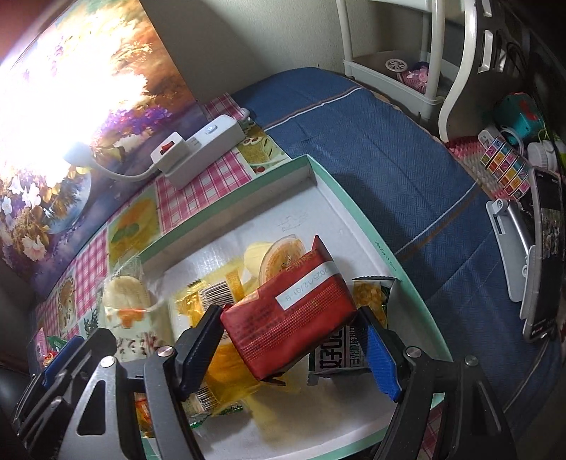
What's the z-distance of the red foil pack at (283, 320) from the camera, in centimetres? 9.9
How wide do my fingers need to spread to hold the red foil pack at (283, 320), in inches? 1.6
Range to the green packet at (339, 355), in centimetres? 12.5
